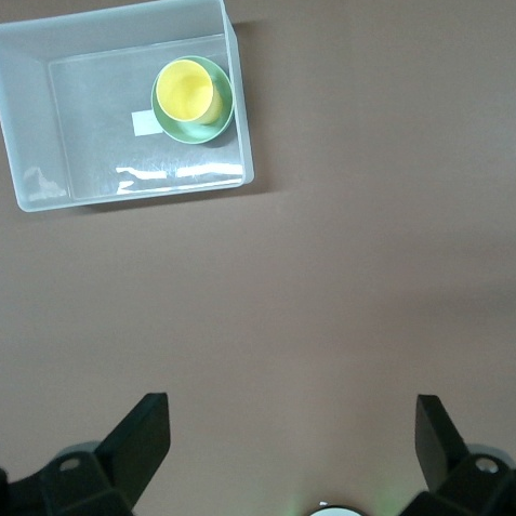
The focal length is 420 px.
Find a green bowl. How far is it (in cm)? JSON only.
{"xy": [187, 132], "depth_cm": 60.0}
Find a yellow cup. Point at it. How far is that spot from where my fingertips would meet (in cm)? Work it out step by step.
Where the fingertips would meet: at (293, 419), depth ≈ 16.4 cm
Yellow cup: at (189, 98), depth ≈ 57.0 cm
Ahead = object depth - fingertip depth = 57.0 - 16.4 = 40.6 cm
Right of the fingertips ≈ -16.7 cm
Down from the fingertips ≈ -28.4 cm
Distance = √(ahead² + right² + down²) = √(40.6² + (-16.7)² + (-28.4)²) = 52.3 cm
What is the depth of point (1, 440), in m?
0.731
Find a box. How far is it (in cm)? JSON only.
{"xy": [71, 75], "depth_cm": 64.0}
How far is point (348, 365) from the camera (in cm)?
67.5
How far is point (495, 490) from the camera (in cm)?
9.5
